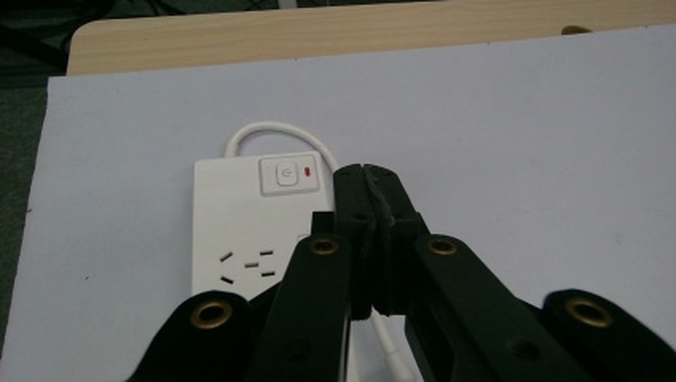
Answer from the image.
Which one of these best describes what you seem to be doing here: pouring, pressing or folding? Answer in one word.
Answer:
Pressing
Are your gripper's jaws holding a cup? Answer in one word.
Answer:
No
What's nearer the camera in this picture, the spot at (216, 285) or the switch at (289, 174)?
Answer:
spot at (216, 285)
The spot at (630, 109) or the spot at (383, 266): which one is nearer the camera?
Answer:
spot at (383, 266)
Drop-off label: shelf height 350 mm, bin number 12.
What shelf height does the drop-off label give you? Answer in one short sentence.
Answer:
The label gives a shelf height of 350 mm.
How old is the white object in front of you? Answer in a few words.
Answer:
Can't tell from the photo
